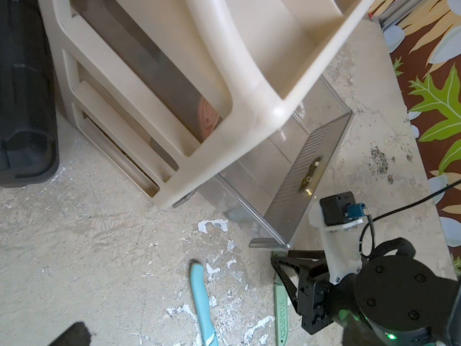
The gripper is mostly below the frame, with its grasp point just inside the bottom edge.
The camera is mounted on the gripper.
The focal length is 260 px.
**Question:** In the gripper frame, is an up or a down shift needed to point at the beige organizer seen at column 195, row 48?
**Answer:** up

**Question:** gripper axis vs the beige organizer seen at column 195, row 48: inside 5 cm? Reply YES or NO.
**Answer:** NO.

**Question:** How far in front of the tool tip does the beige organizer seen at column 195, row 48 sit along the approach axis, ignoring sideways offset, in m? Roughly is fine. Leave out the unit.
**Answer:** 0.08

